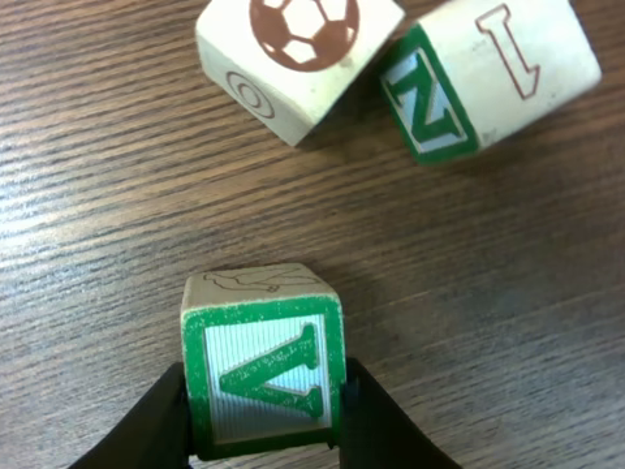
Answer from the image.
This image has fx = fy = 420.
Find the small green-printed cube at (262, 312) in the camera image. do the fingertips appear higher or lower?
In the camera image, the fingertips appear lower than the small green-printed cube at (262, 312).
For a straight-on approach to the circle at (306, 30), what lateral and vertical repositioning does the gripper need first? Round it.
Shift it 0 inches right and 3 inches up.
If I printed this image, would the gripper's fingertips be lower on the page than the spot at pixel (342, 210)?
Yes.
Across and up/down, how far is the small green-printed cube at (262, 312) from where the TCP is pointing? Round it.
0 inches right and 1 inch up to line up with the small green-printed cube at (262, 312).
